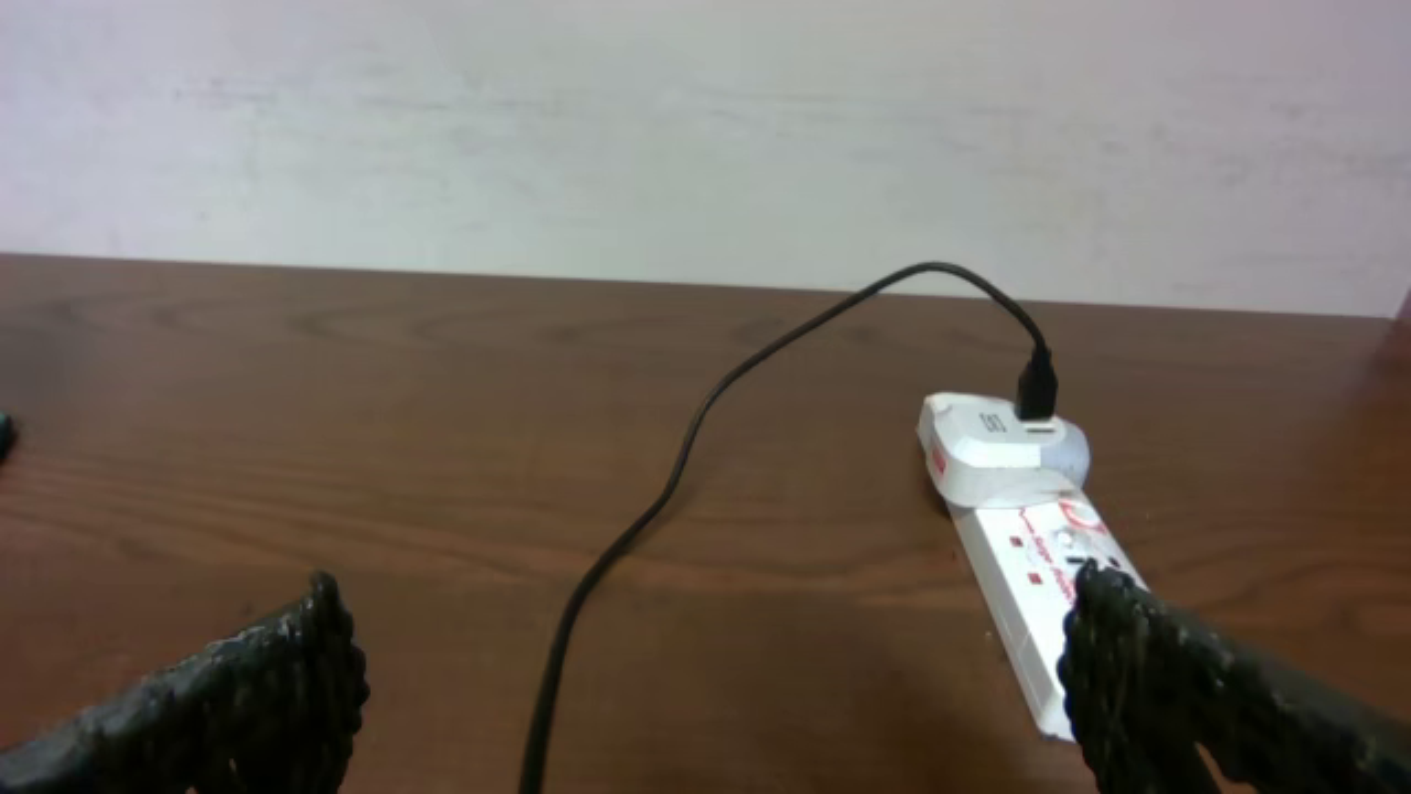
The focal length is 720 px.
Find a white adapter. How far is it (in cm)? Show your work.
Pixel: (1006, 464)
Opposite edges: (976, 578), (1104, 523)
Size in pixels = sqrt((1104 - 976)^2 + (578 - 523)^2) = 139 px
Actual size: about 6.5 cm
Depth = focal length * actual size / size in pixels = 720 * 6.5 / 139 = 33.7 cm
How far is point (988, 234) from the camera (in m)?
0.590
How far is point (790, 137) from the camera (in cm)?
55.7
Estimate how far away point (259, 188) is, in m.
0.591
